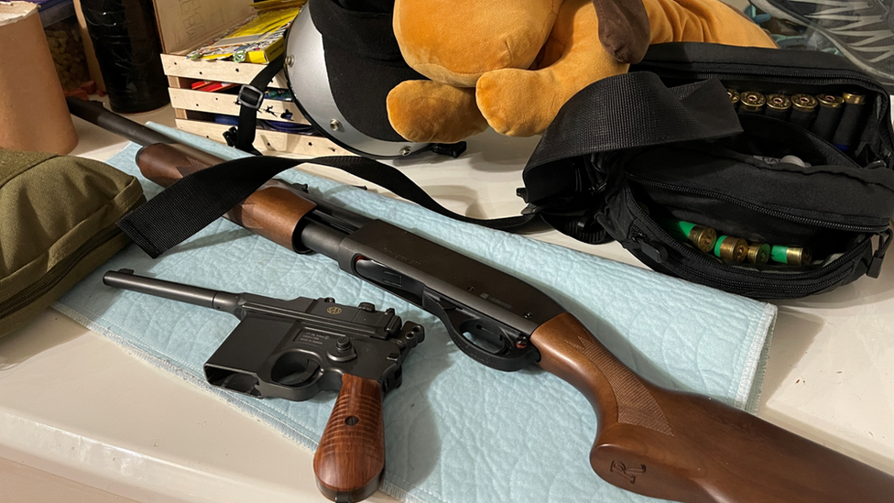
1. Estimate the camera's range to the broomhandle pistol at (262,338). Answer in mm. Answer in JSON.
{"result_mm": 575}
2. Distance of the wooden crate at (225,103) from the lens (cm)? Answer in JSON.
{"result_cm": 87.9}
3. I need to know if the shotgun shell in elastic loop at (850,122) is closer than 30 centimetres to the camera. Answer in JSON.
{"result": false}
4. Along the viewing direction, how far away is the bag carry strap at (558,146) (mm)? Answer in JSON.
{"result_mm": 620}
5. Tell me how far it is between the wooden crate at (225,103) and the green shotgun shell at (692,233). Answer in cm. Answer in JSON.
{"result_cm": 56.5}
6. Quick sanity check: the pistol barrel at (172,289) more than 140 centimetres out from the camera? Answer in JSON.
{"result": false}
